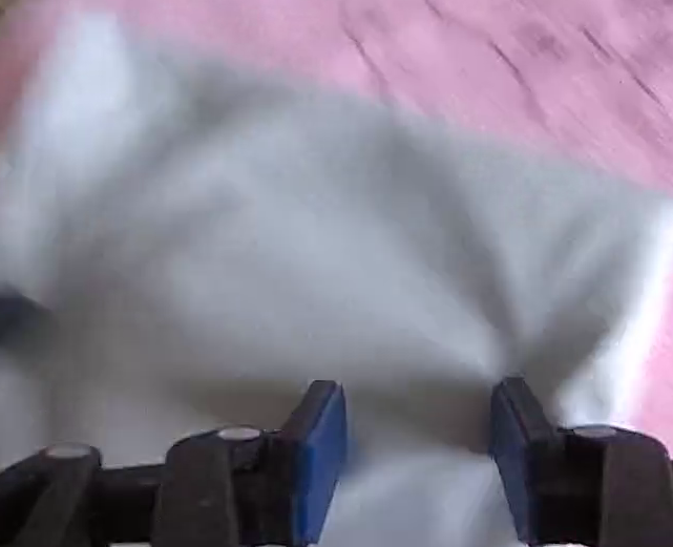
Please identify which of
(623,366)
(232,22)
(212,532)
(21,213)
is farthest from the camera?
(232,22)

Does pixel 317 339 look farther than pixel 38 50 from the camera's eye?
No

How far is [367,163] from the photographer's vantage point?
0.22 m

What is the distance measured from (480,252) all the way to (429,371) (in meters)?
0.03

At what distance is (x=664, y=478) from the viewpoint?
8.1 cm

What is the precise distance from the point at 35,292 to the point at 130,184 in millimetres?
44

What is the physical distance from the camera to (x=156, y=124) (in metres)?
0.25

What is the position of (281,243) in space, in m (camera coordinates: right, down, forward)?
(-0.015, -0.008, 0.213)

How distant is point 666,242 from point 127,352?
0.466ft

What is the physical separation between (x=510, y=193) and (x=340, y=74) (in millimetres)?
77

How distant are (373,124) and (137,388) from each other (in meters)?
0.10

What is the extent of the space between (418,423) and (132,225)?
10.4 cm

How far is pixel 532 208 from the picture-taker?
19.7cm

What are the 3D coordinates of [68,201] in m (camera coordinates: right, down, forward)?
(-0.083, -0.021, 0.232)

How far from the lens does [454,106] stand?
0.22m

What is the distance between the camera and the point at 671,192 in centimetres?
18.8

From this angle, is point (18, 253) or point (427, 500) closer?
point (427, 500)

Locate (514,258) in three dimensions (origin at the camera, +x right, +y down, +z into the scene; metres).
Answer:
(0.044, -0.003, 0.190)

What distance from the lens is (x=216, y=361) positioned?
19.7cm

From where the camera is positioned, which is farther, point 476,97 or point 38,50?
point 38,50

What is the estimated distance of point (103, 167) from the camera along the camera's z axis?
0.24m

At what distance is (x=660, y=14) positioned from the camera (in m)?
0.22

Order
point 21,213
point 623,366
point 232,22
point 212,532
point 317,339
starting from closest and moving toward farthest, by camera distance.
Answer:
point 212,532 < point 623,366 < point 317,339 < point 21,213 < point 232,22
